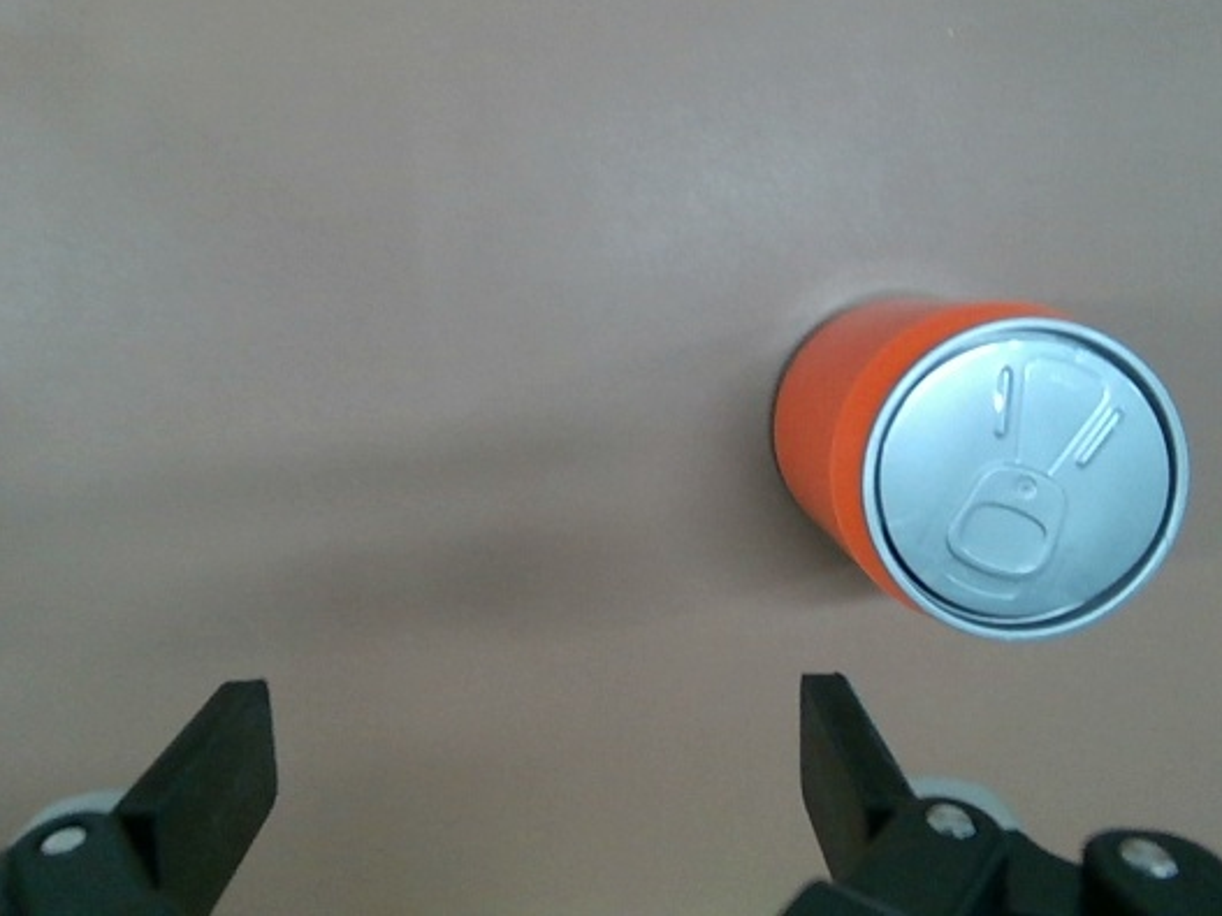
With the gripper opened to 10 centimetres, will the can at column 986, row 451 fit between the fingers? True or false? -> False.
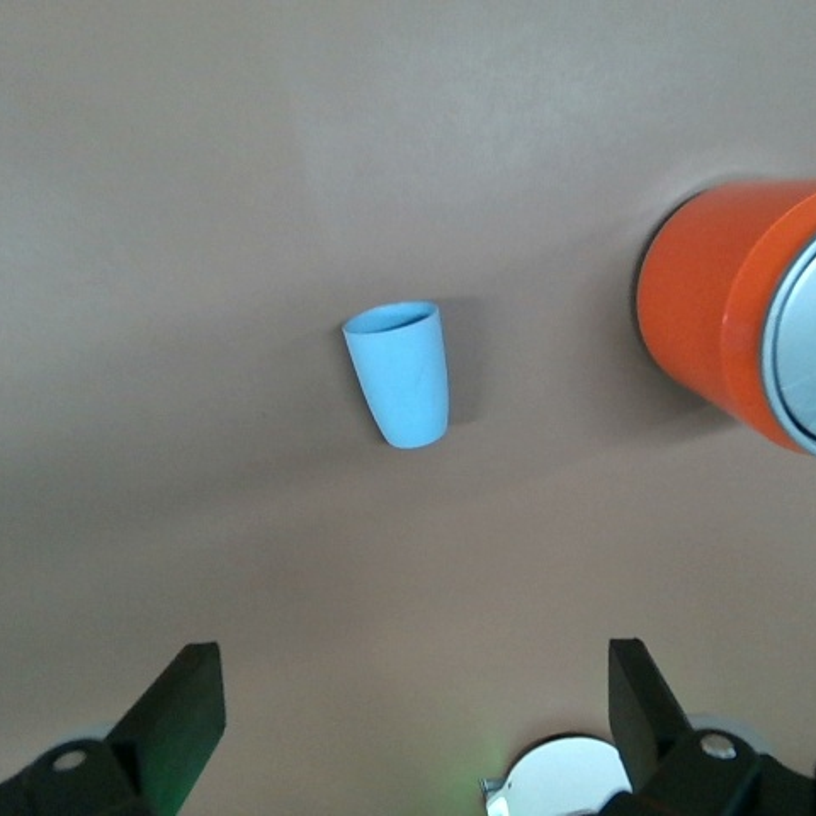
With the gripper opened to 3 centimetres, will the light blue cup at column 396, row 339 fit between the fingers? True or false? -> False.
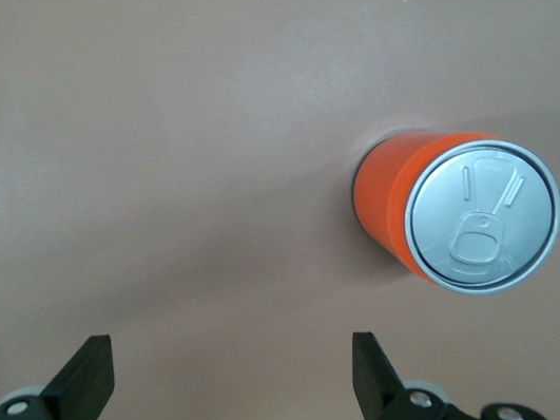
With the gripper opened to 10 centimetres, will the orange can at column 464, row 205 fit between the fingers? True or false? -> False.
